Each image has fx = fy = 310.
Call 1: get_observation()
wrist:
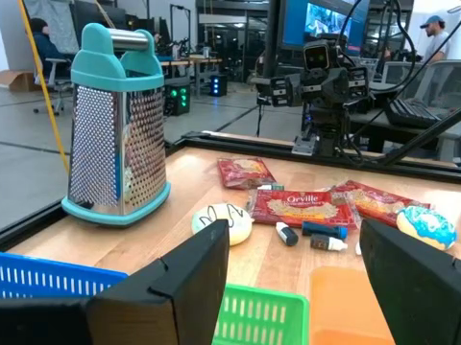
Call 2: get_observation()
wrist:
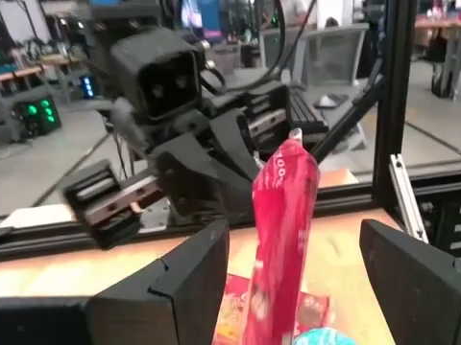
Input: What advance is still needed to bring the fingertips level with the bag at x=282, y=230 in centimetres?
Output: 2.3 cm
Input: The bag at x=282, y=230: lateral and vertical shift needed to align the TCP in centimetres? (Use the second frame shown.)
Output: left 0.3 cm; down 1.3 cm
